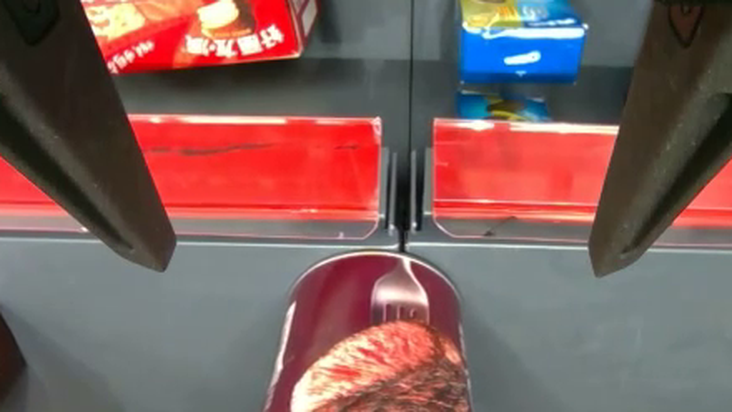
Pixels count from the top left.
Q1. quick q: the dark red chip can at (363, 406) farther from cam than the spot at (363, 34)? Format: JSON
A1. {"answer": false}

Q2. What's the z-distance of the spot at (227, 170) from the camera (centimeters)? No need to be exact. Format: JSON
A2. {"answer_cm": 20}

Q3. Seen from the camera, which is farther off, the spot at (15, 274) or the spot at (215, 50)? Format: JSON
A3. {"answer": "spot at (215, 50)"}

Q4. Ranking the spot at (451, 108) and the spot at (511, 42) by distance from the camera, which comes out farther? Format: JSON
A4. {"answer": "spot at (451, 108)"}

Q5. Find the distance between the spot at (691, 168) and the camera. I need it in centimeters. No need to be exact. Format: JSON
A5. {"answer_cm": 8}

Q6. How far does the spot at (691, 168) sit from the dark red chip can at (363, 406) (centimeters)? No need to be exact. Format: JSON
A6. {"answer_cm": 10}

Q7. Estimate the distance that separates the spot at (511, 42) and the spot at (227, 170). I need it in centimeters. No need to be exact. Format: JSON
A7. {"answer_cm": 30}

